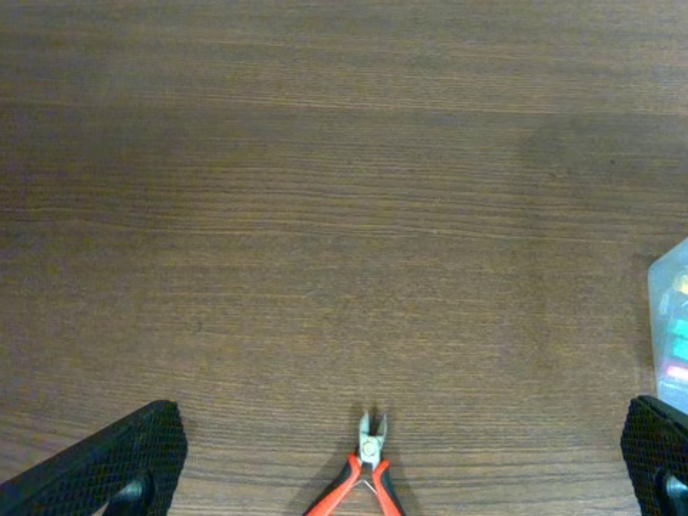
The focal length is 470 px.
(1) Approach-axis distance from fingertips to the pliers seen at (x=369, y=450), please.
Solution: 13.0 centimetres
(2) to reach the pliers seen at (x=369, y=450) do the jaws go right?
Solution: nope
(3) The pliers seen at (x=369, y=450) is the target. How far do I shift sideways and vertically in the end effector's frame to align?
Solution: left by 2.2 centimetres / down by 15.5 centimetres
